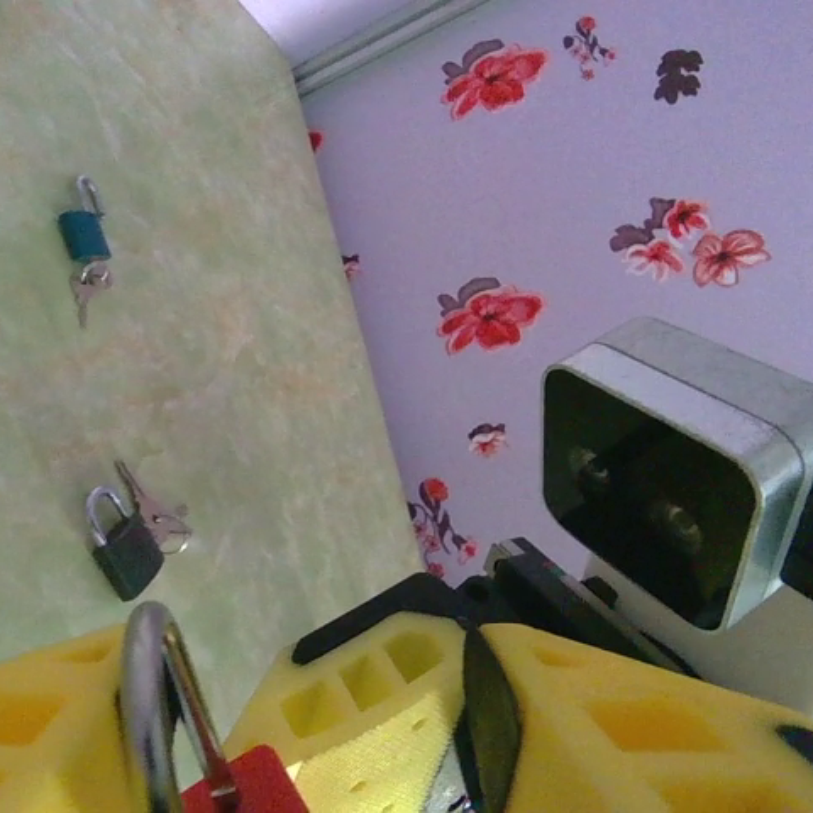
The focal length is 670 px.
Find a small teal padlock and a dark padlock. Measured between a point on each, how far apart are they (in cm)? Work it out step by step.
Small teal padlock: pixel (82, 224), depth ≈ 34.4 cm
Dark padlock: pixel (126, 551), depth ≈ 30.4 cm
Offset across the image ≈ 16.4 cm
Depth offset = 34.4 - 30.4 = 4.0 cm
Total distance = sqrt(offset across the image^2 + depth offset^2) = sqrt(16.4^2 + 4.0^2) = 16.9 cm
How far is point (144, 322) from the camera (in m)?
0.39
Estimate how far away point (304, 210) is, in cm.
70.0
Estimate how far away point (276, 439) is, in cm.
49.4
